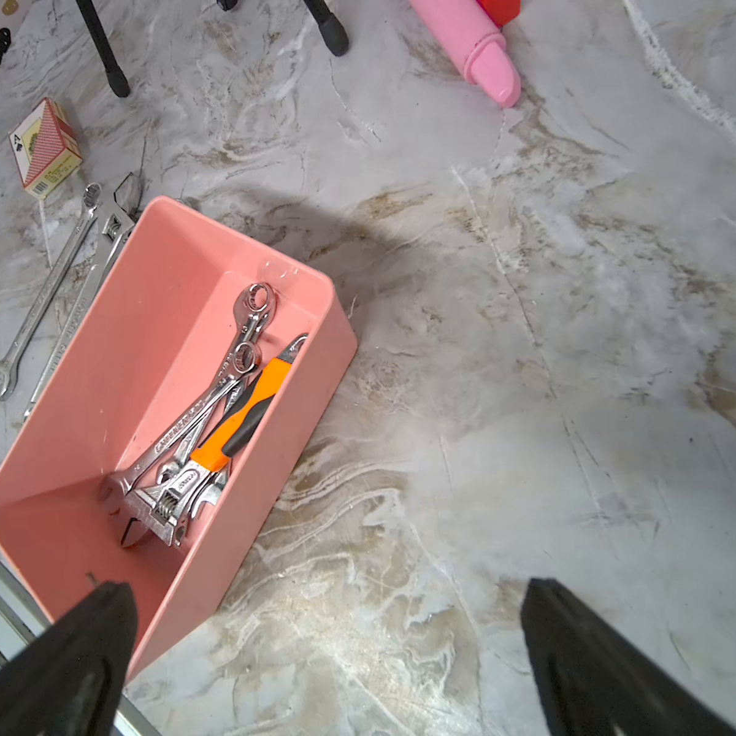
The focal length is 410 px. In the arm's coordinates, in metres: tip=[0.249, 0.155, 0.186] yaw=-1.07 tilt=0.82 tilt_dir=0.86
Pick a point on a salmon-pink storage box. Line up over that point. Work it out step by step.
Salmon-pink storage box: pixel (149, 346)
Going straight down, the gripper lands at: (434, 538)
Error right in the image ≈ -0.200 m
Error up in the image ≈ 0.126 m
Image right, in the arm's axes = (cos(yaw), sin(yaw)) = (cos(-1.07), sin(-1.07)) = (0.480, -0.877)
Image up, in the arm's axes = (-sin(yaw), cos(yaw)) = (0.877, 0.480)
Move = error right × image right + error up × image up = -0.200 × (0.480, -0.877) + 0.126 × (0.877, 0.480) = (0.015, 0.236) m
Goal = tip + move = (0.249, 0.155) + (0.015, 0.236) = (0.264, 0.391) m
Length of the move = √(0.015² + 0.236²) = 0.236 m
Already lined up (within 0.02 m)? 0.236 ≥ 0.02, so no
